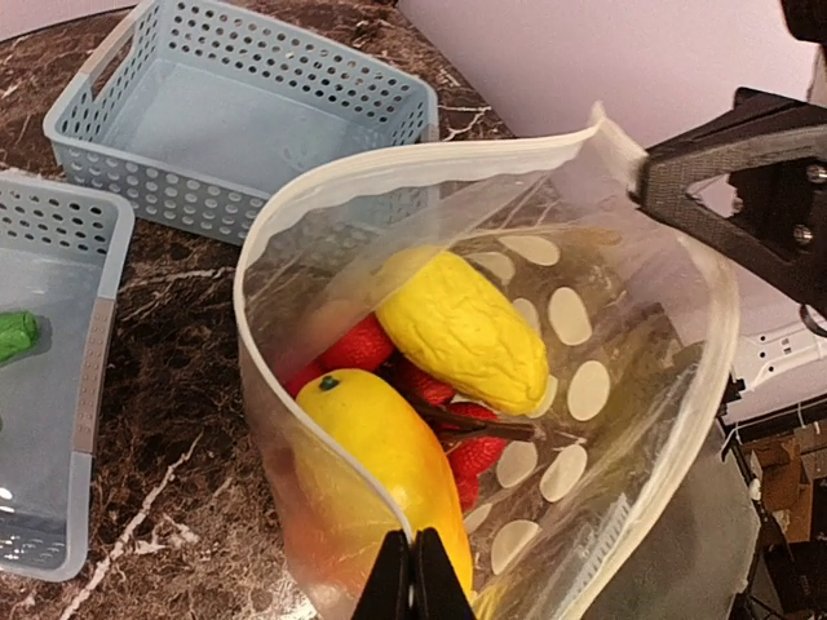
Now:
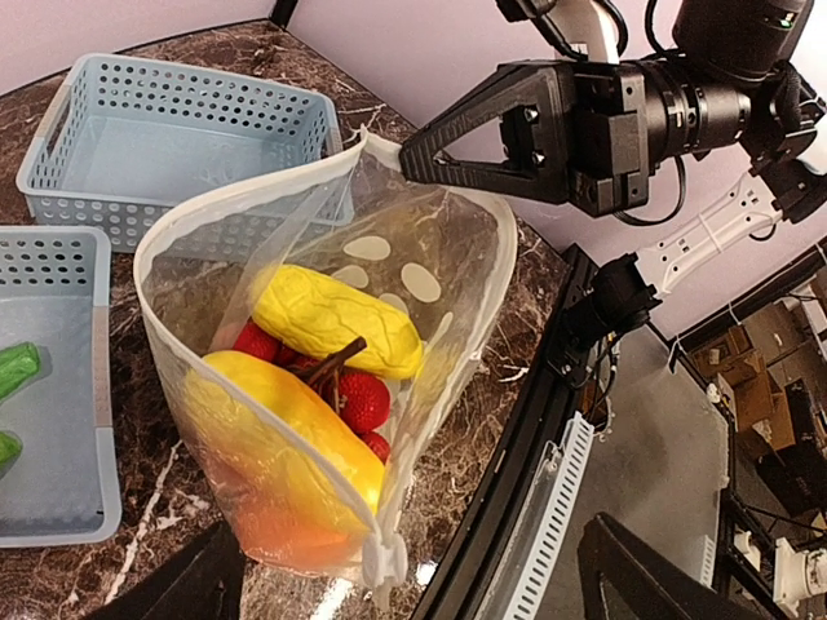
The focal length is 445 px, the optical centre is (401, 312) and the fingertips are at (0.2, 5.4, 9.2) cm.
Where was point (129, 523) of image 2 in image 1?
[105, 540]
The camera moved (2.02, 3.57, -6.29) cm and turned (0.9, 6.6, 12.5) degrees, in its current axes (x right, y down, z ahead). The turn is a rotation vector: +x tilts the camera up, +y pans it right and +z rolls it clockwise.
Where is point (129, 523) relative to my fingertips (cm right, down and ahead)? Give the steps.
Match in image 1: (105, 540)
Lens distortion: too large to triangulate
Depth ≈ 24.9 cm
Right of the camera ≈ -19.3 cm
Down from the camera ≈ 15.0 cm
From the fingertips = (right, down, depth) - fingertips = (-19.3, 15.0, 24.9) - (0.2, 5.4, 9.2) = (-19.5, 9.6, 15.7) cm
Between the fingers? no
